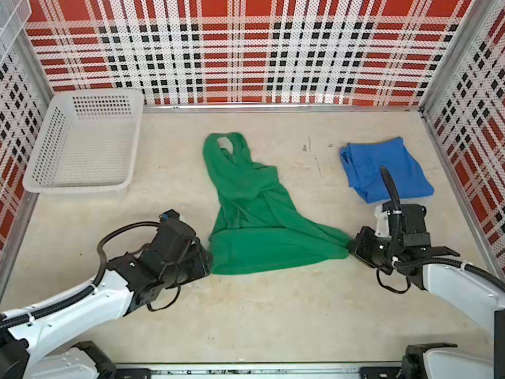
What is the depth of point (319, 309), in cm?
85.1
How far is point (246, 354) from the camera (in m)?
0.795
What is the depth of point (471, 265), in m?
0.573
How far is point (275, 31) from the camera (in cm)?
108.5
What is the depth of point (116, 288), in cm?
57.7
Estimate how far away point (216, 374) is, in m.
0.778
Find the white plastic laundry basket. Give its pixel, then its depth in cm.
(86, 142), 115.2 cm
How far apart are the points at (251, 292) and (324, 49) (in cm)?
69.7
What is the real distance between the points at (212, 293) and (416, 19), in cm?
87.0
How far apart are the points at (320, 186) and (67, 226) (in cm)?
66.2
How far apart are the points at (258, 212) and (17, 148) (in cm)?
67.8
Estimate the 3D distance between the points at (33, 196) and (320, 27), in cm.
90.5
